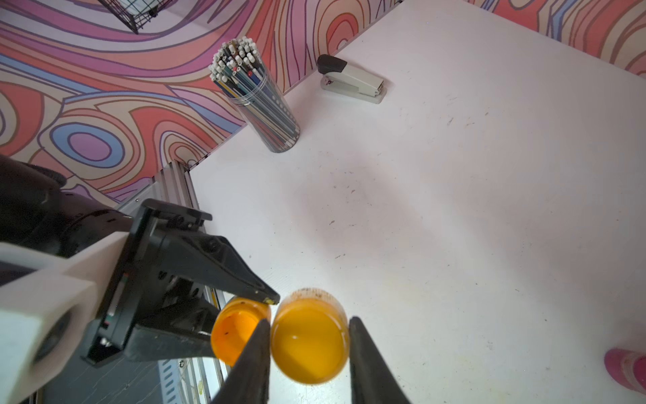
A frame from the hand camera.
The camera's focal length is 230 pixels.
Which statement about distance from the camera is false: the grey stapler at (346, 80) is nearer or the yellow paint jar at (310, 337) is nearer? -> The grey stapler is nearer.
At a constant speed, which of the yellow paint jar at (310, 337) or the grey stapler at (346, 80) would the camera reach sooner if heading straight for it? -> The yellow paint jar.
